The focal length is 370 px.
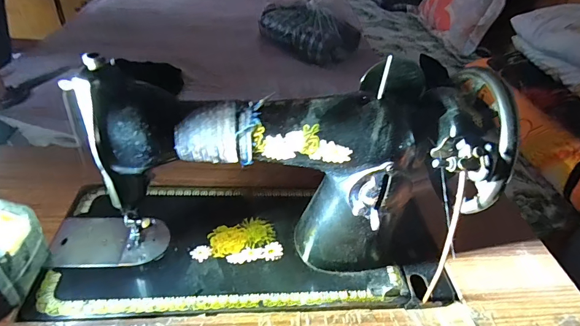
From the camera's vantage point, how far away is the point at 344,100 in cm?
31.0

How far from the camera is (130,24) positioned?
1.272 metres

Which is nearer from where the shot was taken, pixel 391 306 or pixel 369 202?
pixel 369 202

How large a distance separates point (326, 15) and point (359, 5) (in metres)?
0.641

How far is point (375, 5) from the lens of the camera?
170.9cm

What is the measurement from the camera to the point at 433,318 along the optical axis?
14.29 inches

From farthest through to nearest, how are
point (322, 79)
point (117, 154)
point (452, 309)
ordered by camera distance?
point (322, 79) → point (452, 309) → point (117, 154)

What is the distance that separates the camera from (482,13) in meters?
1.275

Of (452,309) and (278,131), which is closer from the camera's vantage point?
(278,131)

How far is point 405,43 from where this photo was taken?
1.380 metres

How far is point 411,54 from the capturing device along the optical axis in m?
1.299

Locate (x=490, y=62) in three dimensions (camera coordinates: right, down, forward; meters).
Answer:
(0.542, -0.271, 0.979)

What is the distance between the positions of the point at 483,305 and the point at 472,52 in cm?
117.7

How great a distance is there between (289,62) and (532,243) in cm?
81.8

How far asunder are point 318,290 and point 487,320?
0.563 ft

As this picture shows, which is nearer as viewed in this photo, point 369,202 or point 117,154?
point 117,154

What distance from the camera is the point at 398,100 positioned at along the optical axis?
321 millimetres

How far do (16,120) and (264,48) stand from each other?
67.2cm

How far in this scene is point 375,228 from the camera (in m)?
0.336

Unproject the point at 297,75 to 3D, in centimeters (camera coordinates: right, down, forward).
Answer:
(2.2, -24.6, 104.1)

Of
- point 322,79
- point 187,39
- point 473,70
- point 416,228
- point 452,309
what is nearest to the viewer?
point 473,70

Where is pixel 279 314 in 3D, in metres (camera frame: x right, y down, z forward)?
(-0.010, 0.146, 0.352)

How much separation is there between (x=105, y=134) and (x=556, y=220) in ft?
2.650
